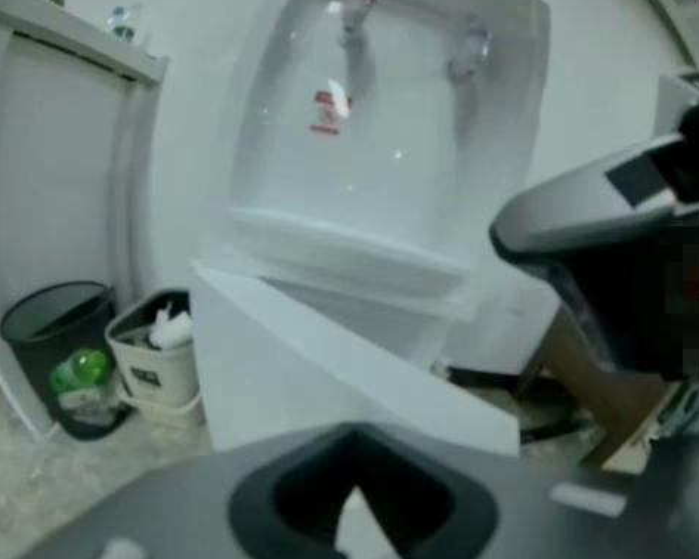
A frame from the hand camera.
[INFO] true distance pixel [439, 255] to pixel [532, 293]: 770 millimetres
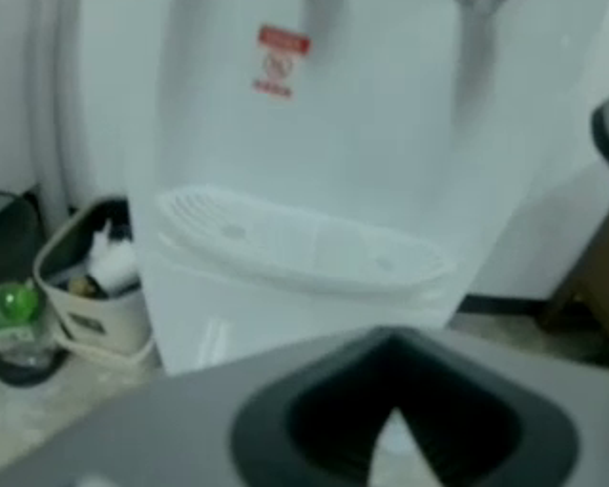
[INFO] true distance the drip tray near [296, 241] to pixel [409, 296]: 110 millimetres
